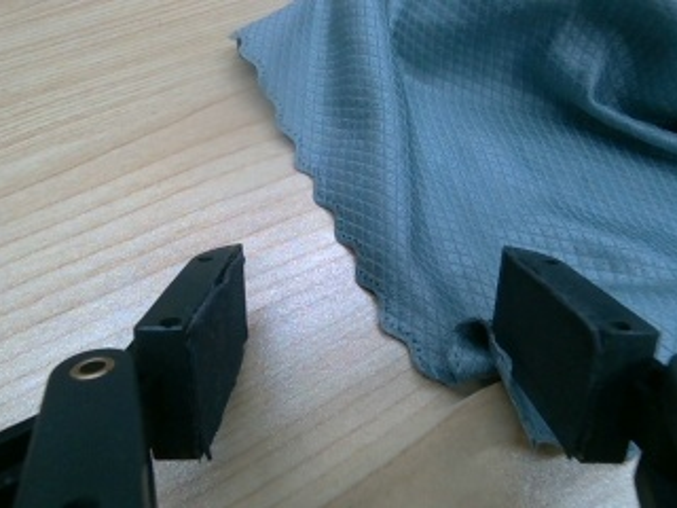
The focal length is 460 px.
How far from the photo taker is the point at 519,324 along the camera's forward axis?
0.275 feet

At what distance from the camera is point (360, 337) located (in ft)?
0.353

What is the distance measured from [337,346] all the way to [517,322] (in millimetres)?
40

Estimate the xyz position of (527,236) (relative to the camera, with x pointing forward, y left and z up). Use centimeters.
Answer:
(11.1, -4.5, 0.4)

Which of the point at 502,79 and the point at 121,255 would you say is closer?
the point at 121,255

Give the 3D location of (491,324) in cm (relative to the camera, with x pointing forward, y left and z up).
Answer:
(9.9, -3.3, -1.5)

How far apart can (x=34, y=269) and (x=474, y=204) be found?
0.383 ft

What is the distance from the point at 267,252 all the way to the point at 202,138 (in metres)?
0.046

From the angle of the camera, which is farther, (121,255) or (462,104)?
(462,104)

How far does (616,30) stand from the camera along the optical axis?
133 millimetres

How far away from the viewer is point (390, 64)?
136 millimetres

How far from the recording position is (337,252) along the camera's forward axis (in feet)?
0.391

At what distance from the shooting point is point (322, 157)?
0.442ft

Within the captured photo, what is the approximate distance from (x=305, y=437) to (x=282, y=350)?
0.78 inches

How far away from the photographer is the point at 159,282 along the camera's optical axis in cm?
11.2

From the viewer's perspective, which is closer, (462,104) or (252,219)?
(252,219)

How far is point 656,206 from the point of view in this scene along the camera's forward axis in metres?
0.130

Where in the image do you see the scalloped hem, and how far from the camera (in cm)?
(343, 225), 12.3 cm
